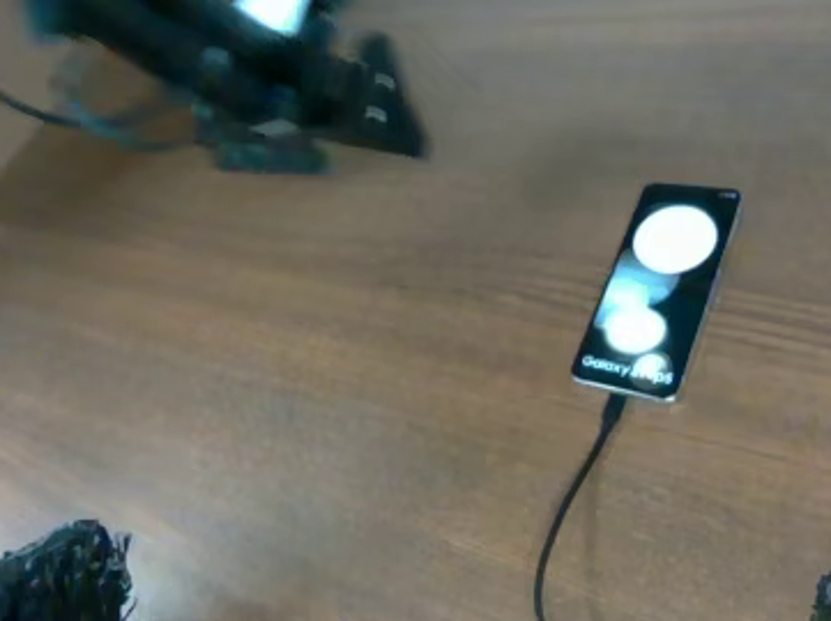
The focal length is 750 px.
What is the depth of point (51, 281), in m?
0.771
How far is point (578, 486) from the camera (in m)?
0.445
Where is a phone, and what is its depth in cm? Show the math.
Location: (657, 295)
Edges: (611, 269), (709, 304)
Span in pixels = √((709 - 611)² + (304 - 269)²) = 104 px
Physical span ≈ 7.1 cm
Distance from the camera = focal length × physical span / span in pixels = 750 × 7.1 / 104 = 51.2 cm
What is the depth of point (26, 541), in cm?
57.9
